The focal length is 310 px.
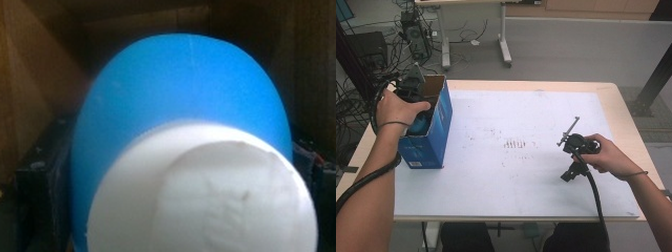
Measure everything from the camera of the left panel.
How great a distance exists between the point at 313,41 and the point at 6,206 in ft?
0.295

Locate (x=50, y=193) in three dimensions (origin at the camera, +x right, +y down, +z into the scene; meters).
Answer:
(-0.026, 0.015, 0.067)

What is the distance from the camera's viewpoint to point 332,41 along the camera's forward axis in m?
0.084

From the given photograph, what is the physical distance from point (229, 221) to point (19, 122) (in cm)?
5.8

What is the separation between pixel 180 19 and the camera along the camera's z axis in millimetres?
226

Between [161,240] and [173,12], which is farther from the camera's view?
[173,12]

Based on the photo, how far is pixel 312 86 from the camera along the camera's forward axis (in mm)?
92

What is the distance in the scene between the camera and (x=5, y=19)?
0.293 feet

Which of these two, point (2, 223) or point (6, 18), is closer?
point (2, 223)

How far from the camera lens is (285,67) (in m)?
0.093

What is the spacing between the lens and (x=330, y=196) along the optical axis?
0.072 meters

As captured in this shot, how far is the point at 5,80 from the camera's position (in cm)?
8.7

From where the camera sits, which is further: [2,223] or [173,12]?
[173,12]

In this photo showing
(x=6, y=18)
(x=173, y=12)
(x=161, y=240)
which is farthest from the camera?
(x=173, y=12)

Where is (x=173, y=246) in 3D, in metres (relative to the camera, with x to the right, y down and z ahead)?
(0.001, 0.021, 0.055)

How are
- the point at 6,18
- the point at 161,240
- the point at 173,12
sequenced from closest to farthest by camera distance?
the point at 161,240, the point at 6,18, the point at 173,12

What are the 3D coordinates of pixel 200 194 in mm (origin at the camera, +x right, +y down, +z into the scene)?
(5, 12, 56)

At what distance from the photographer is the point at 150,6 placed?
204 mm

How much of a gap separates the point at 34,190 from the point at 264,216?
0.153 feet

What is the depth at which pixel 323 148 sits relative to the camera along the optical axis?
7.8cm

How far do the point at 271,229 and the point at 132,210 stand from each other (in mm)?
24
